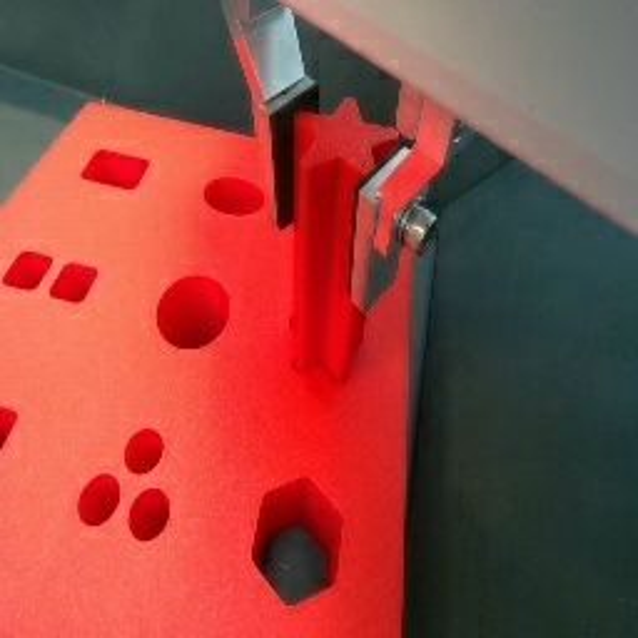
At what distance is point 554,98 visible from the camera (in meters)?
0.061

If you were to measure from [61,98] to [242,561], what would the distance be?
0.365 m

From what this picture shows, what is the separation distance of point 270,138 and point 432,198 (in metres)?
0.222

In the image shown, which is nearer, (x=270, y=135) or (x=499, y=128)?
(x=499, y=128)

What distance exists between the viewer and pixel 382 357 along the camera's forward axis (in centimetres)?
19.3

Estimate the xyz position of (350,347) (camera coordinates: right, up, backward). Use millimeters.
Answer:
(17, -10, -171)

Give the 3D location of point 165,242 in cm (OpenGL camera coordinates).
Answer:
(-8.1, 3.1, -21.4)

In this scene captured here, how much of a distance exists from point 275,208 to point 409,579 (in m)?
0.148

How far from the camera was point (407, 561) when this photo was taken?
0.639 ft

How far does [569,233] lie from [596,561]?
0.137 m

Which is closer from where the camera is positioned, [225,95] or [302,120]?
[302,120]

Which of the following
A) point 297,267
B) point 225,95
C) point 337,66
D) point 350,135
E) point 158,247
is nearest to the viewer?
point 350,135

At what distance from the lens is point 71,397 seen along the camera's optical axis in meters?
0.167

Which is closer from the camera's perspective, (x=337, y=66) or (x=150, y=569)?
(x=150, y=569)

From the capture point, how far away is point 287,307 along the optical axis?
0.202 meters

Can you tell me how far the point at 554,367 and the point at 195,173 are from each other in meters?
0.218

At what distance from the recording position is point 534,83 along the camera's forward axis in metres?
0.062

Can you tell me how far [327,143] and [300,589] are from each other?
0.134 metres

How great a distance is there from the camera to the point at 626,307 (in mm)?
178

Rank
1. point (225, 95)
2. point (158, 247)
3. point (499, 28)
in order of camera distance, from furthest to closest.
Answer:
point (225, 95) → point (158, 247) → point (499, 28)

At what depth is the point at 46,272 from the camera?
0.205 metres

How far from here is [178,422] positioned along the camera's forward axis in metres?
0.166

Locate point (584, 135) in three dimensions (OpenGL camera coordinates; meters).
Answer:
(0.043, 0.022, -0.060)
